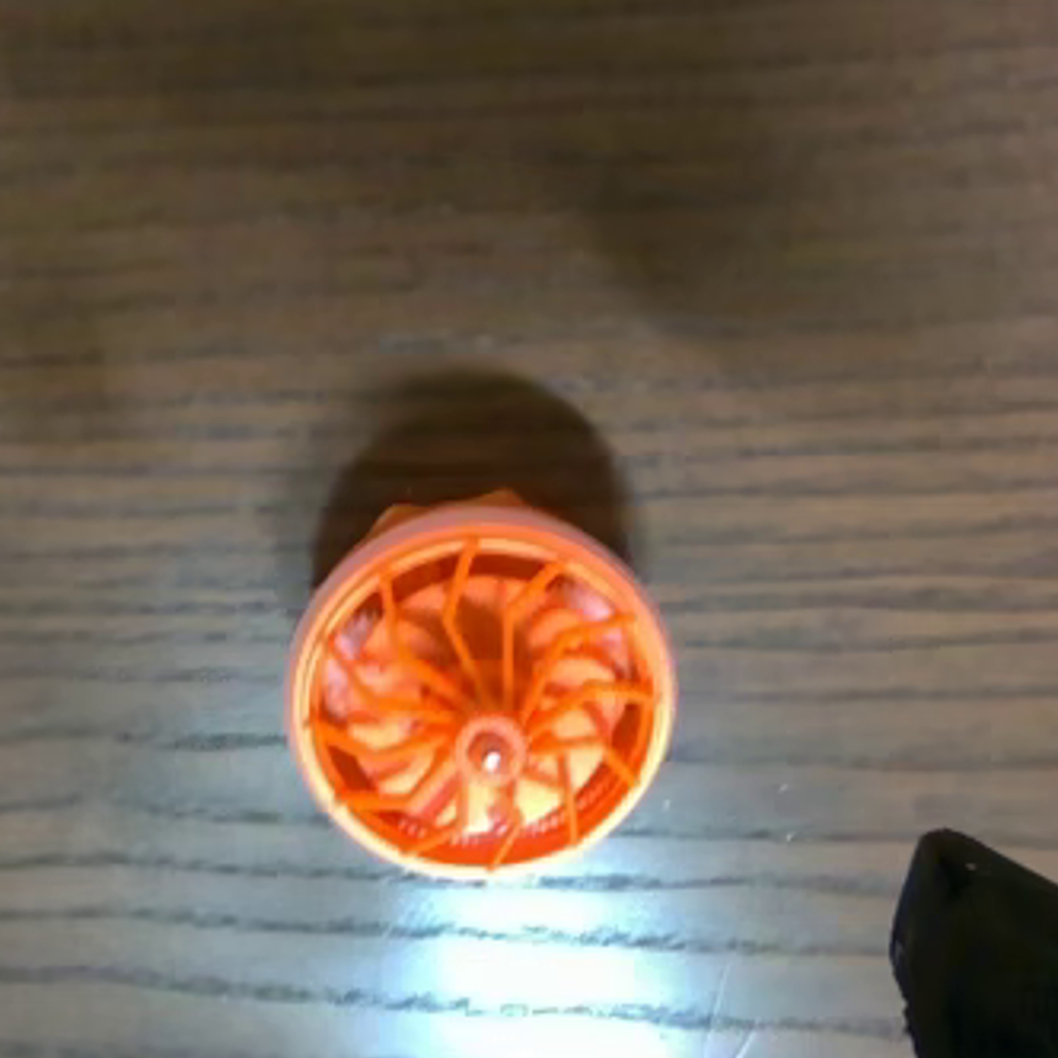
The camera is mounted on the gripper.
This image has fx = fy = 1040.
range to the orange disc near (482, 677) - 13 centimeters
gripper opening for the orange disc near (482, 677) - 5 centimeters
